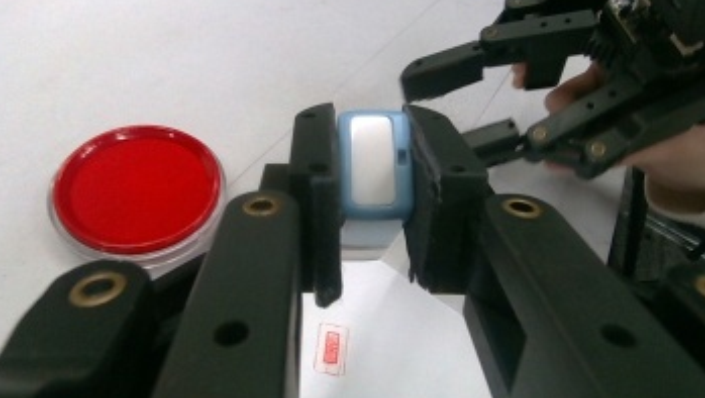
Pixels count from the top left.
The depth of the spot at pixel [588, 63] is 40.3 centimetres.
The depth of the spot at pixel [328, 241] is 8.8 centimetres.
The depth of the spot at pixel [504, 259] is 7.2 centimetres.
The depth of the spot at pixel [3, 237] is 19.2 centimetres.
The depth of the spot at pixel [346, 154] is 10.2 centimetres.
The depth of the spot at pixel [520, 346] is 7.5 centimetres.
The z-distance from the camera to the spot at pixel [572, 196] is 29.2 centimetres.
From the spot at pixel [504, 259] to the spot at pixel [572, 196] it is 25.1 centimetres.
